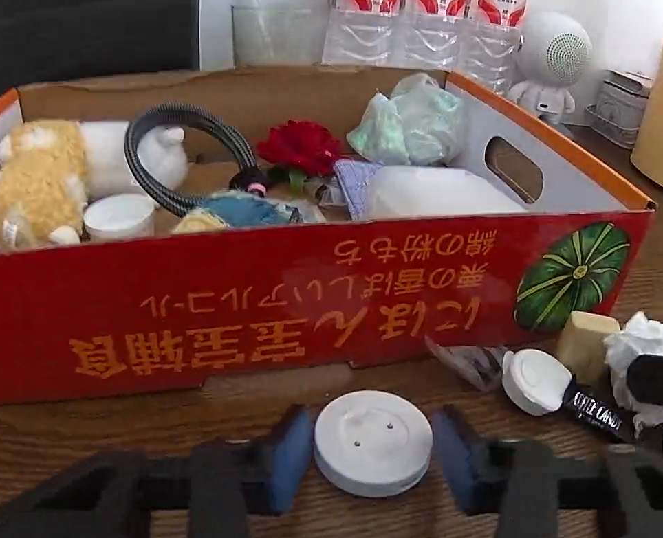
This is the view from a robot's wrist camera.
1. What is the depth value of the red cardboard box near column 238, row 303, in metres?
Roughly 0.166 metres.
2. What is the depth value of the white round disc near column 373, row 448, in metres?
Roughly 0.162 metres.
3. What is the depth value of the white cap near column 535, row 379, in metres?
Roughly 0.185 metres.
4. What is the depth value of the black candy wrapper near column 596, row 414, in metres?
Roughly 0.177 metres.
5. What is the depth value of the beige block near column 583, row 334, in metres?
Roughly 0.186 metres.
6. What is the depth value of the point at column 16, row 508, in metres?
Roughly 0.065 metres.
